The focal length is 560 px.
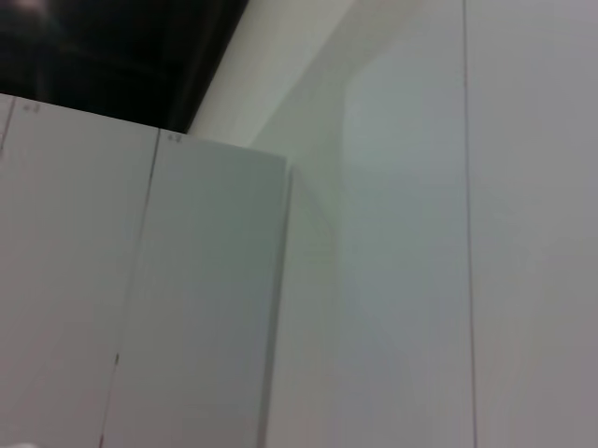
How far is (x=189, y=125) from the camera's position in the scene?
11.279 feet

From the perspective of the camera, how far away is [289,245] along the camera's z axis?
149.6 centimetres

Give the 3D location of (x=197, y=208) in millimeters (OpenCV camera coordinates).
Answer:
(-286, -47, 1501)

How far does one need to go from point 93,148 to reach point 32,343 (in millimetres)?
503

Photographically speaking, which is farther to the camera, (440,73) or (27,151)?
(27,151)

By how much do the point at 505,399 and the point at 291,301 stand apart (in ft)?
2.579

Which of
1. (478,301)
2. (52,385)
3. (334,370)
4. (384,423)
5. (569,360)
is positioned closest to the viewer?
(569,360)

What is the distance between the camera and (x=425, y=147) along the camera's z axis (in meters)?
0.894

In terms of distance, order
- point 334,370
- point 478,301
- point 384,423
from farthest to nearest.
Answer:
point 334,370
point 384,423
point 478,301

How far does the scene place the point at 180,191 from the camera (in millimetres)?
1502

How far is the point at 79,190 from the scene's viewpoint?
142.9 cm

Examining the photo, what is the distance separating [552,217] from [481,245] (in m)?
0.115

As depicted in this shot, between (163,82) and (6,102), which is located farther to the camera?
(163,82)

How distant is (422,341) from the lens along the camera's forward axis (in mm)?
819

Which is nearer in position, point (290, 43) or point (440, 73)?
point (440, 73)

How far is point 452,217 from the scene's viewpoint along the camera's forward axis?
2.634 feet

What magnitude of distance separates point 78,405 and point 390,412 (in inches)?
30.97

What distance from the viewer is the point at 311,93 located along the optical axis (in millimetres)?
1544

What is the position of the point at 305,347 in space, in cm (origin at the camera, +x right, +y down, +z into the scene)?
(-0.1, 27.1, 126.0)

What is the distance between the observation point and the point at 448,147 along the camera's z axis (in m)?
0.840

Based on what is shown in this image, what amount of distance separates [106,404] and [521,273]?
1.024 metres

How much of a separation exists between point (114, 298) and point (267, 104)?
2.866 ft

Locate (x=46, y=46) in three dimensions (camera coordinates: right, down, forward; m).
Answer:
(-1.651, -1.150, 3.638)
